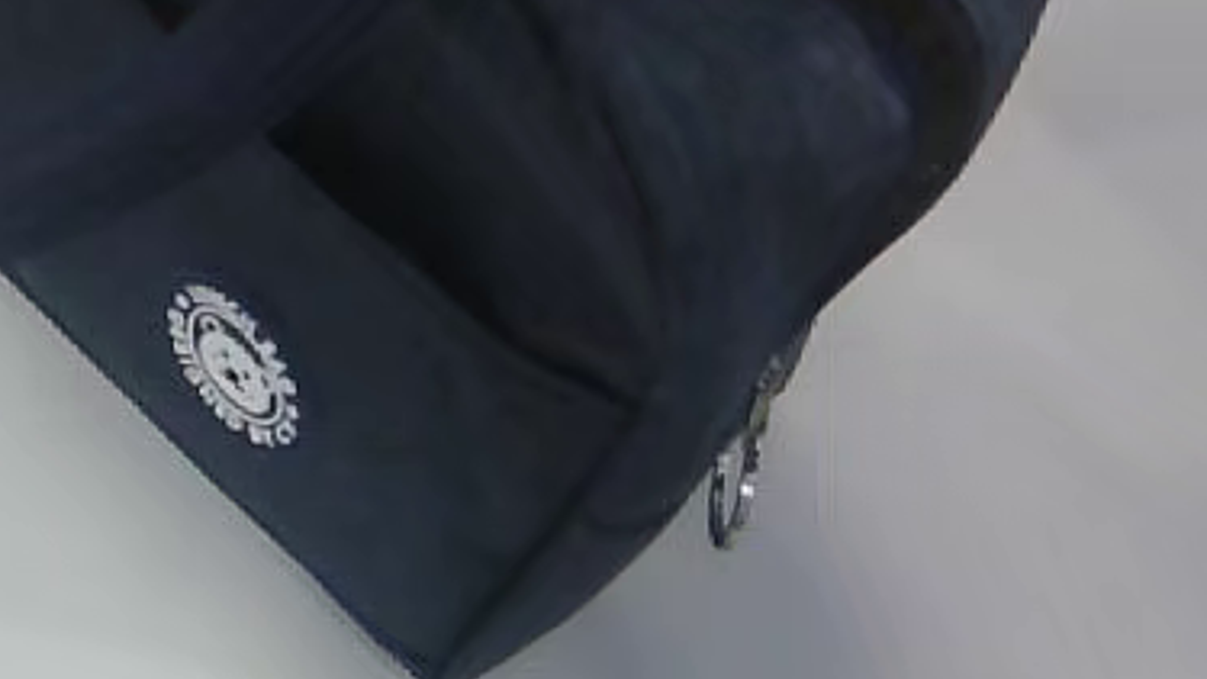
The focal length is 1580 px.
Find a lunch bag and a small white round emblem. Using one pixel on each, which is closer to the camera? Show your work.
Lunch bag: at (436, 85), depth ≈ 20.2 cm
Small white round emblem: at (233, 368), depth ≈ 29.4 cm
Depths: 20.2 < 29.4
Closer: lunch bag
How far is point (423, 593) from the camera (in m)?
0.306
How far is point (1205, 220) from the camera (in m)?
0.403
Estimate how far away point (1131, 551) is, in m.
0.366
